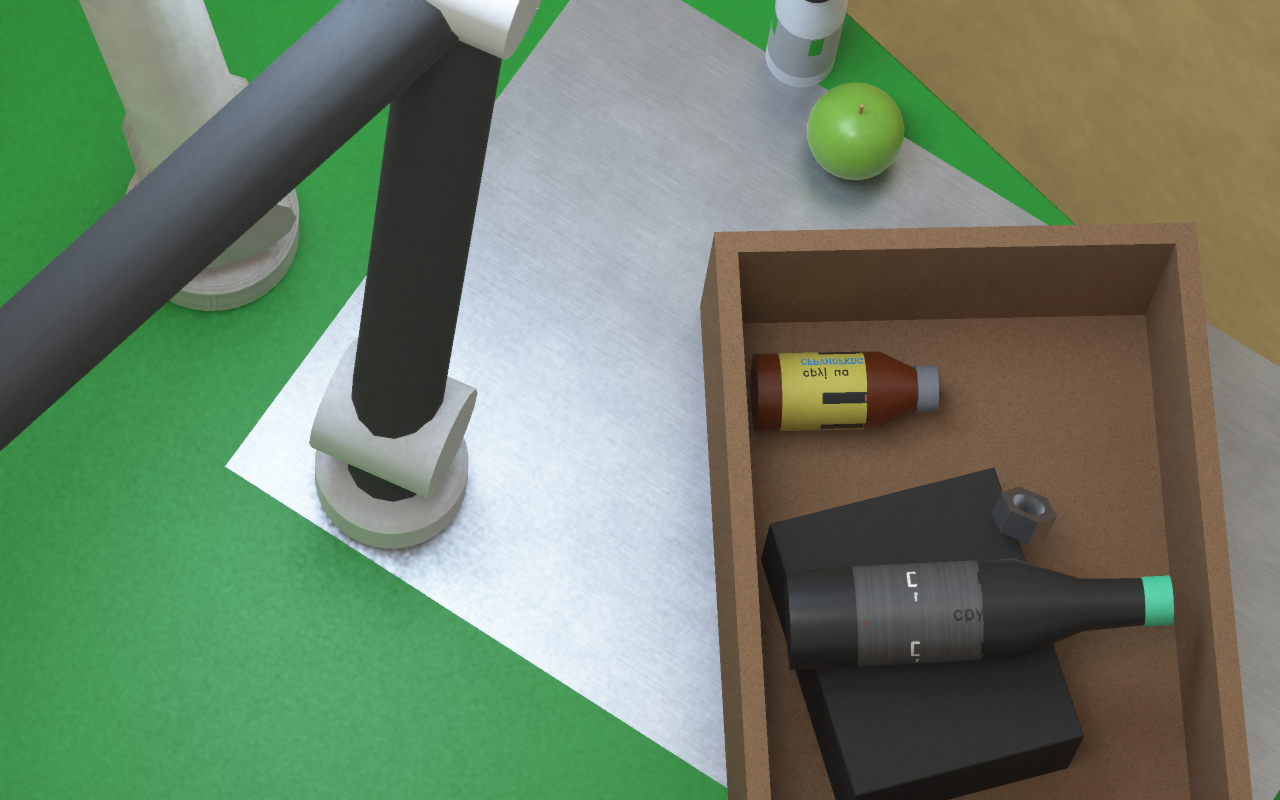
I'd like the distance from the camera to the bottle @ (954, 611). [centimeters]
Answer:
282 centimetres
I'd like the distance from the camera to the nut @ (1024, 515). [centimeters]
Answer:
288 centimetres
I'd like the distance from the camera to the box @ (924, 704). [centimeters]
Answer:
286 centimetres
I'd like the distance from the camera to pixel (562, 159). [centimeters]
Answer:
306 centimetres
